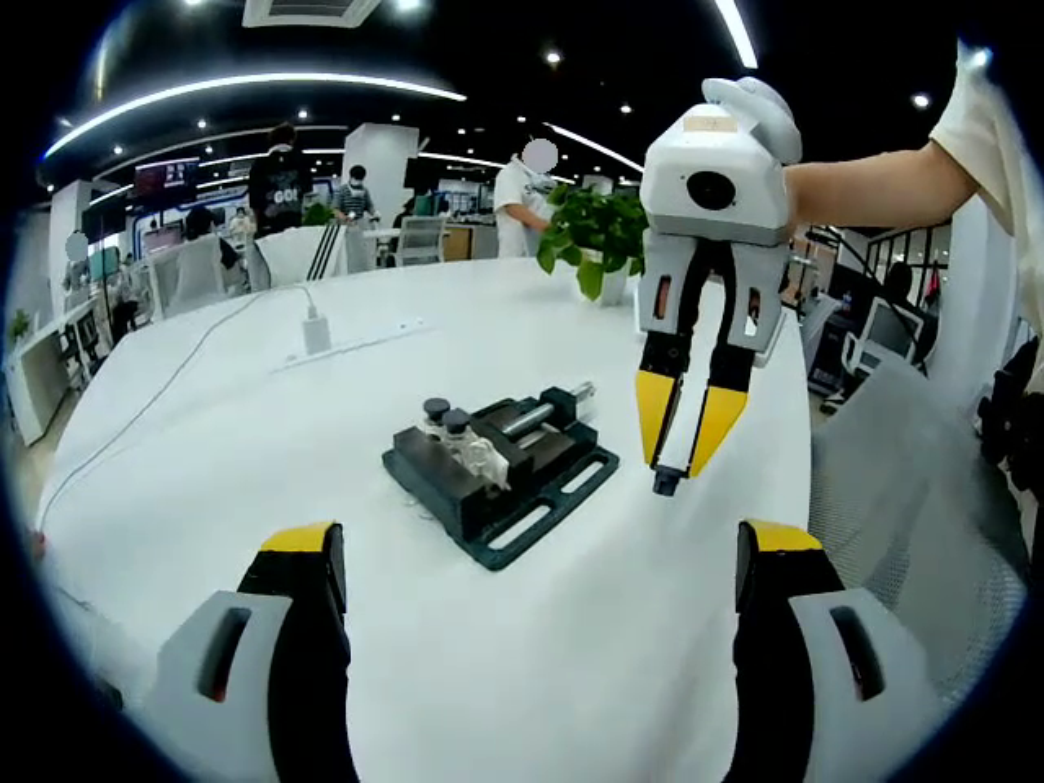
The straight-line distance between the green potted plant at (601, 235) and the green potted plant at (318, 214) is 2936 mm.
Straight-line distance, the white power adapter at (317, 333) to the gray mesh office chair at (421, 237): 2975 mm.
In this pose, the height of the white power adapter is 52 mm.
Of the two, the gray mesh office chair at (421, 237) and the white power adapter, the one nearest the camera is the white power adapter.
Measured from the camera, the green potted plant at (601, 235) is 707 mm away.
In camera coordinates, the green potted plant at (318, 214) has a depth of 2404 mm.
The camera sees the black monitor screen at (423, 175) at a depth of 3631 mm.
